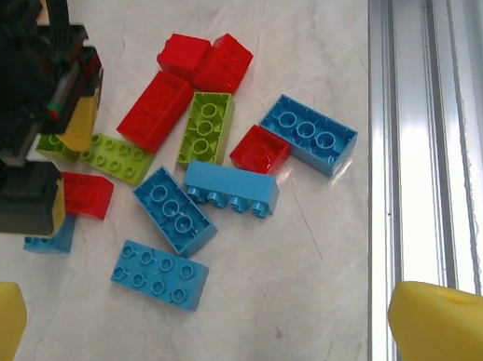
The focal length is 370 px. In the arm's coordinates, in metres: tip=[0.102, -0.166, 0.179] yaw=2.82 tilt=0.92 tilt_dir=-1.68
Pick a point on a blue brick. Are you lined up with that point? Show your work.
Blue brick: at (159, 274)
Where the gripper would land if lowered straight down: (276, 321)
Offset right in the picture ~ -0.076 m
Offset up in the picture ~ 0.032 m
Picture right, in the arm's axes = (cos(yaw), sin(yaw)) = (cos(2.82), sin(2.82)) = (-0.949, 0.316)
Picture up, in the arm's axes = (-sin(yaw), cos(yaw)) = (-0.316, -0.949)
Move = offset right * picture right + offset up * picture up = -0.076 * (-0.949, 0.316) + 0.032 * (-0.316, -0.949) = (0.062, -0.054) m
New position = tip + move = (0.102, -0.166) + (0.062, -0.054) = (0.164, -0.220) m
Distance to move = sqrt(0.062**2 + (-0.054)**2) = 0.082 m
Lined up (within 0.02 m)? 0.082 >= 0.02, so no
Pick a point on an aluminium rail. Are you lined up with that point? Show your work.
Aluminium rail: at (433, 126)
Where the gripper would land if lowered straight down: (276, 321)
Offset right in the picture ~ 0.124 m
Offset up in the picture ~ 0.127 m
Picture right, in the arm's axes = (cos(yaw), sin(yaw)) = (cos(2.82), sin(2.82)) = (-0.949, 0.316)
Picture up, in the arm's axes = (-sin(yaw), cos(yaw)) = (-0.316, -0.949)
Move = offset right * picture right + offset up * picture up = 0.124 * (-0.949, 0.316) + 0.127 * (-0.316, -0.949) = (-0.158, -0.081) m
New position = tip + move = (0.102, -0.166) + (-0.158, -0.081) = (-0.056, -0.247) m
Distance to move = sqrt((-0.158)**2 + (-0.081)**2) = 0.178 m
Lined up (within 0.02 m)? 0.178 >= 0.02, so no
